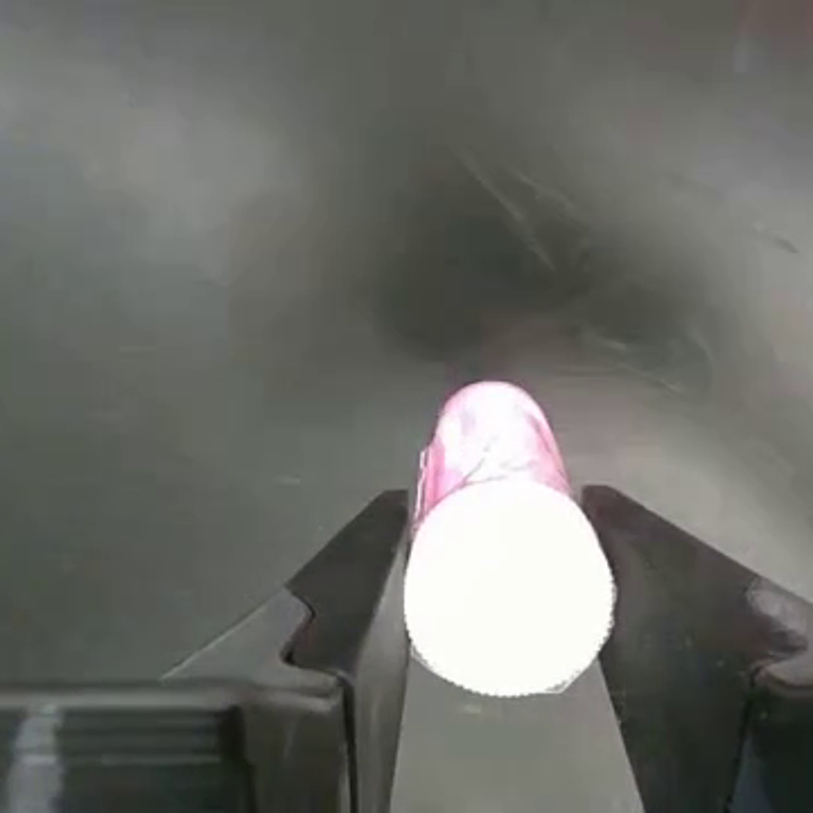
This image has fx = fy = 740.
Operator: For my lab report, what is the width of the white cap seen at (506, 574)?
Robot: 0.9 inches
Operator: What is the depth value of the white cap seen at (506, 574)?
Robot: 3.2 inches
